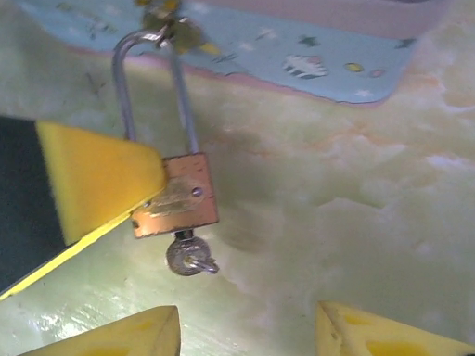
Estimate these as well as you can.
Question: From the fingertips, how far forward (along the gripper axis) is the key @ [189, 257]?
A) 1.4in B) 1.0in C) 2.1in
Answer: A

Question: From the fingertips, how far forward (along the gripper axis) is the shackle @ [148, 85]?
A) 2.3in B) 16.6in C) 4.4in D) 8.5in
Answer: C

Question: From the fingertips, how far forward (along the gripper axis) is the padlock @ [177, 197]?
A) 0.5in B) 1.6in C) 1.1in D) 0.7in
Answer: B

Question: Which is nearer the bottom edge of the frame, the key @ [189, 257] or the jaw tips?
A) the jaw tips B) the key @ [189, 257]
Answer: A

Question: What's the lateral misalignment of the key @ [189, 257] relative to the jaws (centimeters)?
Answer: left 2.0cm

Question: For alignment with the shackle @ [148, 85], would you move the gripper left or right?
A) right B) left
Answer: B

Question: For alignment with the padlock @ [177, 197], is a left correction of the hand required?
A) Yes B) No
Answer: A

